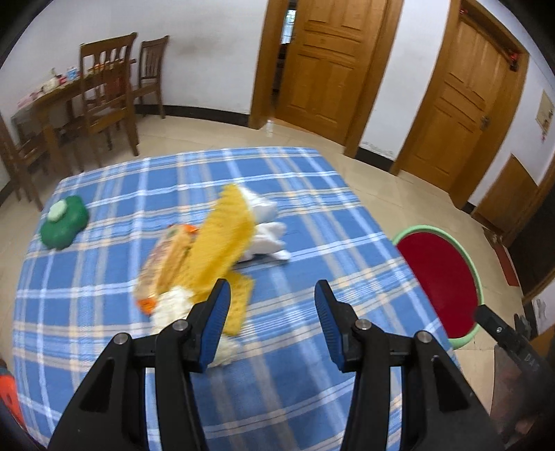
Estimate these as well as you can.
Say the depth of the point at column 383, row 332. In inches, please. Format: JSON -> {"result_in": 2.7}
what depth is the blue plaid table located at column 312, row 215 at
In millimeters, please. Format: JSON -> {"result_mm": 288}
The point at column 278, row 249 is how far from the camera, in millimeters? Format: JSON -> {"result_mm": 201}
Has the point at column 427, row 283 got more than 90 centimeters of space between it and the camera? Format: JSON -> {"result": false}
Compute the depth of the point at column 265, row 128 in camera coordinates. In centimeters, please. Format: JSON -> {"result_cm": 181.8}
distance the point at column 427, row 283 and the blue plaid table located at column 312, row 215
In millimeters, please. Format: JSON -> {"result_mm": 372}
